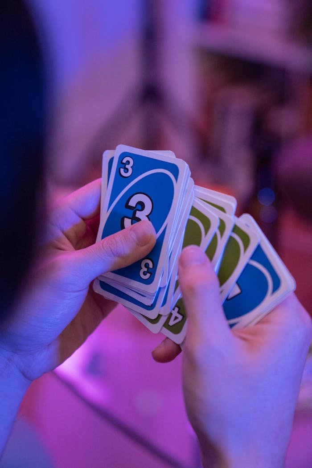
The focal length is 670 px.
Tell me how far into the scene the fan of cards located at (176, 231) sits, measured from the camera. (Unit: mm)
435 mm, roughly.

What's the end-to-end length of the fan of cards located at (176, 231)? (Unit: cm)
I'd put the fan of cards located at (176, 231) at 14.0 cm.

